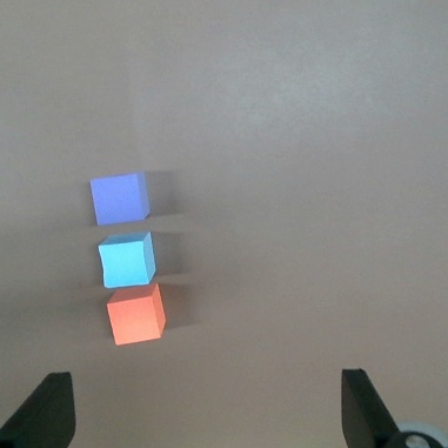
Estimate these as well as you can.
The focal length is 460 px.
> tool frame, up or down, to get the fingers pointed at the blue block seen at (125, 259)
down
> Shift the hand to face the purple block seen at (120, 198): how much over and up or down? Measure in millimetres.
left by 135 mm, up by 29 mm
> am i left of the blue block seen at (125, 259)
no
